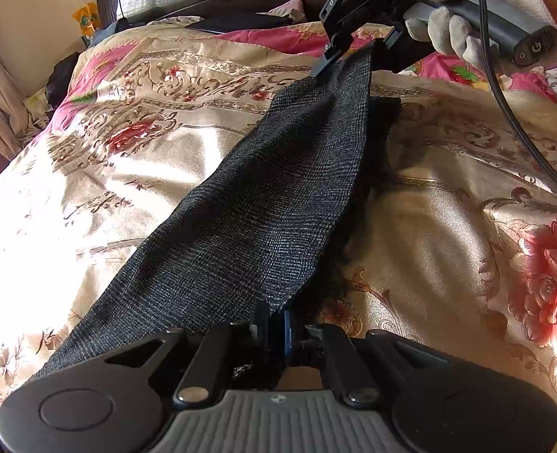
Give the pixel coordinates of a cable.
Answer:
(513, 119)

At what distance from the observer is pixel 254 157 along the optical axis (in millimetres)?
229

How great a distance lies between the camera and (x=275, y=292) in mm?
167

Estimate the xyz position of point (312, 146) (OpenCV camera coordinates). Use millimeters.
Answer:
(28, -65, 228)

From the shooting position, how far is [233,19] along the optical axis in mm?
572

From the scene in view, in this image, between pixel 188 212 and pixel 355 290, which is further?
pixel 188 212

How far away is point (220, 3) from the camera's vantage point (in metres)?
0.663

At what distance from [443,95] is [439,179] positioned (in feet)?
0.543

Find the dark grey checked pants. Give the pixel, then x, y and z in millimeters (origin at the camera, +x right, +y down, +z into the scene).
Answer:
(275, 204), at (-2, -16, 212)

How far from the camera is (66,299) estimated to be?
219 mm

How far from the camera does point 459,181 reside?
0.201 metres

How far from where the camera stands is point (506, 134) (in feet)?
0.708

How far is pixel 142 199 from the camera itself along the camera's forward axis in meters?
0.303

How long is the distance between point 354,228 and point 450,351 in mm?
110

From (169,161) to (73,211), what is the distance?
160mm

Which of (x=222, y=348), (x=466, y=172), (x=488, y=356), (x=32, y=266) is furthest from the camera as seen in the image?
(x=32, y=266)

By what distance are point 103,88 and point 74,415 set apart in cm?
72.1

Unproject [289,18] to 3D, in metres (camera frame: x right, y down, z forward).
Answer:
(0.025, -0.492, 0.552)

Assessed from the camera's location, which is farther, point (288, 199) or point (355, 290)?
point (288, 199)

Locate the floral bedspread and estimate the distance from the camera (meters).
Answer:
(449, 224), 0.188 meters
